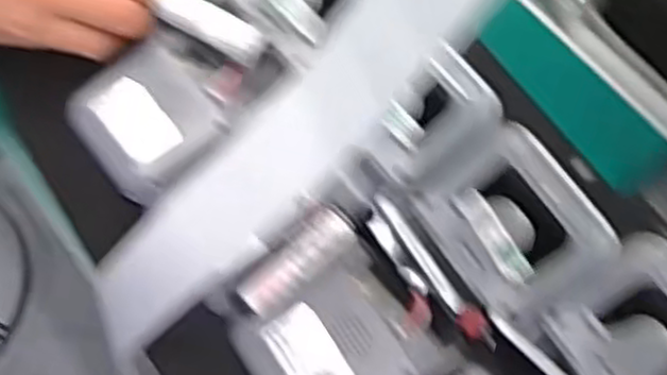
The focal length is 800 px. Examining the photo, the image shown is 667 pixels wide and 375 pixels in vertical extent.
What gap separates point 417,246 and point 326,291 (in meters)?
0.047

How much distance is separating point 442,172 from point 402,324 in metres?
0.075

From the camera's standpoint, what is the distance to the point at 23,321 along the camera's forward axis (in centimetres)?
110.4

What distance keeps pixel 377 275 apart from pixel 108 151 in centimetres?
15.0

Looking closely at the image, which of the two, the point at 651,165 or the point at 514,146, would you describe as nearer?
the point at 514,146

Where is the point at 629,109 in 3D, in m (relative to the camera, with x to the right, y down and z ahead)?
(0.164, -0.044, 0.476)

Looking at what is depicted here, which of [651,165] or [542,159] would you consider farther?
[651,165]

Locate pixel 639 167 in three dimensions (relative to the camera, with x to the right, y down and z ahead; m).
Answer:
(0.165, -0.011, 0.462)

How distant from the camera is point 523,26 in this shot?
0.495 metres

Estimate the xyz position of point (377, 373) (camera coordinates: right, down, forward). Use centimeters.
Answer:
(1.9, 8.5, 37.1)

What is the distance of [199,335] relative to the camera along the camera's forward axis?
38.0 centimetres

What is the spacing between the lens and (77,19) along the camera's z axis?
0.386 m

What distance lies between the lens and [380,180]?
1.306 feet

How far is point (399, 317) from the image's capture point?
1.262ft

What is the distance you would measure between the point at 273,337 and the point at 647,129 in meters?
0.244

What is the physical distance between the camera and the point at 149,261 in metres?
0.361

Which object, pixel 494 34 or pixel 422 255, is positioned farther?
pixel 494 34

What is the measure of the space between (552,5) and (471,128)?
5.45 inches

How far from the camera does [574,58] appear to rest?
19.27 inches

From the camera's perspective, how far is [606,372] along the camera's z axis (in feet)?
1.219

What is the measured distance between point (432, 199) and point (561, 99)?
138 mm
